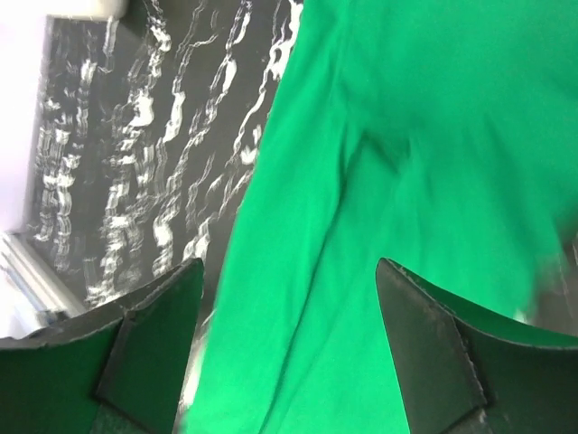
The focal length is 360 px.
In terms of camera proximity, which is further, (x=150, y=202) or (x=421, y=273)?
(x=150, y=202)

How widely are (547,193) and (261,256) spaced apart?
213mm

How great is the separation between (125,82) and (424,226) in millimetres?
361

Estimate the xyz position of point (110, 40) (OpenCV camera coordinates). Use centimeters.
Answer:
(-21.2, -21.0, 40.8)

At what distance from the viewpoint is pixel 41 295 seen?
1.873 ft

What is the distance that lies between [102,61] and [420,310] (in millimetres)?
469

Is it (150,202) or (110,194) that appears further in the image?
(110,194)

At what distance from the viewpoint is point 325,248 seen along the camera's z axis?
0.918 ft

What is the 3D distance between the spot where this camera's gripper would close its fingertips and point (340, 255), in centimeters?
13.1

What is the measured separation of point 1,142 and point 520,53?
676mm

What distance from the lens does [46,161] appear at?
51.8 cm

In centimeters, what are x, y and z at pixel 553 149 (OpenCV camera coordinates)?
(14.6, -4.0, 19.6)

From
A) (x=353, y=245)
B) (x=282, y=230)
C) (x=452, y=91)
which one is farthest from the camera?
(x=282, y=230)

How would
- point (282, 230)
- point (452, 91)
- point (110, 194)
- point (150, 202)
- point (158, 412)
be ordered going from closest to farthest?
point (158, 412), point (452, 91), point (282, 230), point (150, 202), point (110, 194)

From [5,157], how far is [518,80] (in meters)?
0.687

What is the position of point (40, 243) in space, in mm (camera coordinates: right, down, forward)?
(-402, 36, 557)

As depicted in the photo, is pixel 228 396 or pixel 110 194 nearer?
pixel 228 396

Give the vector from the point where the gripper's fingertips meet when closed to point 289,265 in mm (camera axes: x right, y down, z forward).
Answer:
(-1, 18, 150)

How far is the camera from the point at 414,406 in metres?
0.107

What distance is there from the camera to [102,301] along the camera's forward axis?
0.476 metres

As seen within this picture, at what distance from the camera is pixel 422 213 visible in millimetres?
236

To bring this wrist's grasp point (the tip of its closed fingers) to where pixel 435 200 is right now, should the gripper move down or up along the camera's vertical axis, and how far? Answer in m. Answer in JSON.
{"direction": "up", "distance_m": 0.033}

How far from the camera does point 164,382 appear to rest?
10.5cm

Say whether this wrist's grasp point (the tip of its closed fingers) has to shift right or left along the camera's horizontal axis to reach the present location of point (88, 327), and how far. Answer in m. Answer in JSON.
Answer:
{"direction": "left", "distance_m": 0.044}

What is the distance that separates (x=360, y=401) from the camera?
27.9 cm

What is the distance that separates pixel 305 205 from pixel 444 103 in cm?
12.3

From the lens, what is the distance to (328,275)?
0.281 meters
